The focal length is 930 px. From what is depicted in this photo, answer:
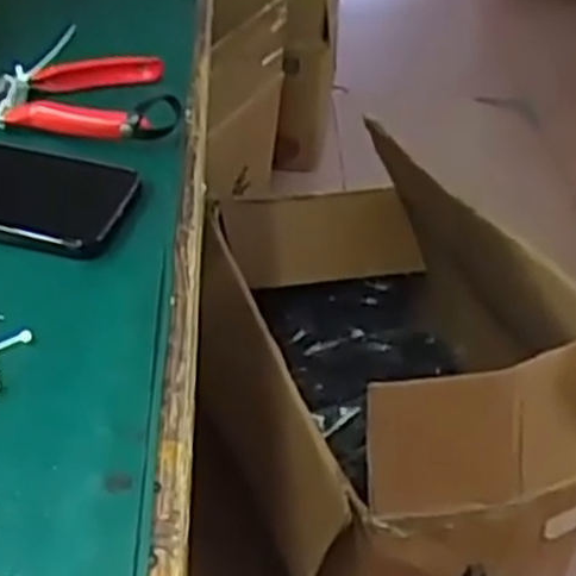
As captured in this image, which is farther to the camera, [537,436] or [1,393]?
[537,436]

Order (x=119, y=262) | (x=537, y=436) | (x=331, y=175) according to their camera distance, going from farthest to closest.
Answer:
1. (x=331, y=175)
2. (x=537, y=436)
3. (x=119, y=262)

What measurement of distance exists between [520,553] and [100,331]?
71.5 cm

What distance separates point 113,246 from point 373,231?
3.149ft

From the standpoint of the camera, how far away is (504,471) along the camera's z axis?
933 mm

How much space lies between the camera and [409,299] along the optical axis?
4.694 feet

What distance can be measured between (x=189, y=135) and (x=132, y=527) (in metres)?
0.28

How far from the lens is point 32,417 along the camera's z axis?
0.38m

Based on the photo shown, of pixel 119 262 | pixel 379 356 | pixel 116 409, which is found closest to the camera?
pixel 116 409

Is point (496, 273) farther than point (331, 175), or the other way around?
point (331, 175)

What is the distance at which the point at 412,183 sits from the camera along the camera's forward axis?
1.32 meters

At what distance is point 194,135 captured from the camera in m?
0.56

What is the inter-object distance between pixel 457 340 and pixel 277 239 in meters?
0.30

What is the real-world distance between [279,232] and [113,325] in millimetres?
926

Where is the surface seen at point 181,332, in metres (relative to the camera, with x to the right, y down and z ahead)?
(-0.049, 0.021, 0.427)

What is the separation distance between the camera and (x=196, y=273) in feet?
1.51

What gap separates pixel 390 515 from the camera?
3.033ft

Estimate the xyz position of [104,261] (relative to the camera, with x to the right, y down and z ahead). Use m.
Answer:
(-0.091, -0.013, 0.455)

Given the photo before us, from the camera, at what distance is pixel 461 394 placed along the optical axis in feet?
2.92

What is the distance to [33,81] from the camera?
0.58 metres

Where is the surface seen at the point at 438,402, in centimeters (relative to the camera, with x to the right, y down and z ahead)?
(14.1, 10.8, 88.9)

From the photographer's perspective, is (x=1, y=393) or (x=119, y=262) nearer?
(x=1, y=393)

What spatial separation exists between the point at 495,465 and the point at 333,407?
30.8 cm
